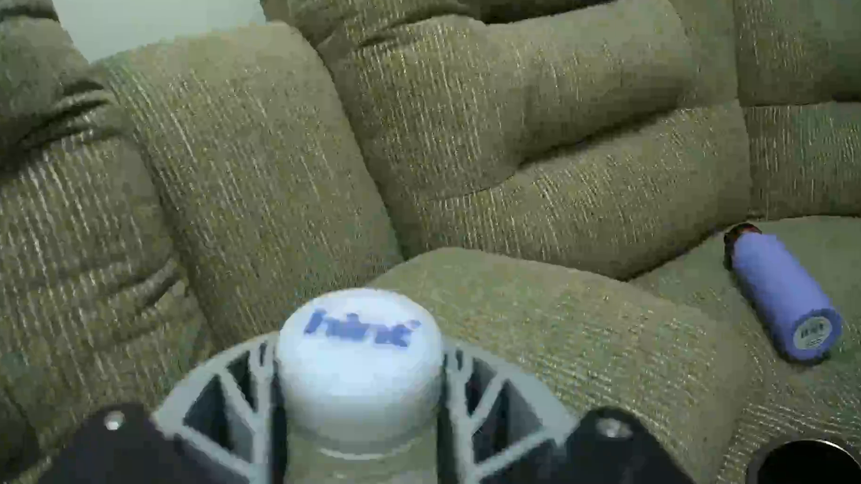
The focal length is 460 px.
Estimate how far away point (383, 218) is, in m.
0.632
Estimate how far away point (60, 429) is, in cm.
30.6
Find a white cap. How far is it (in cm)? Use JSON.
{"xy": [358, 352], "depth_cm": 10.0}
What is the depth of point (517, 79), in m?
0.580
